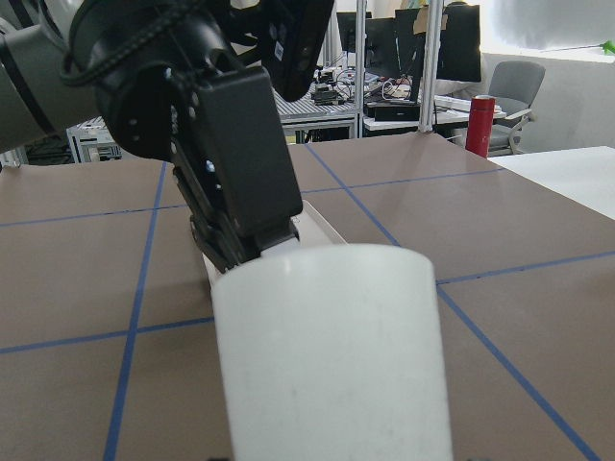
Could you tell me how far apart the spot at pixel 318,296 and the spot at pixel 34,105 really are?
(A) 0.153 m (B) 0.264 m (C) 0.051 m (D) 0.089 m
B
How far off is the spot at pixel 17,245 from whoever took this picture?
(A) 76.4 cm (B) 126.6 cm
A
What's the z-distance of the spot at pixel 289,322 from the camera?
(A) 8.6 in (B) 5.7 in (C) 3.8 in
B
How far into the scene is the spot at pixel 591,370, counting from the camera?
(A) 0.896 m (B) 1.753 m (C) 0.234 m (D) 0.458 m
D
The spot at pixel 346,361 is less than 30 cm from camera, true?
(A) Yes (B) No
A
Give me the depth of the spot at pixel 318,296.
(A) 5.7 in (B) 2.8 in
A
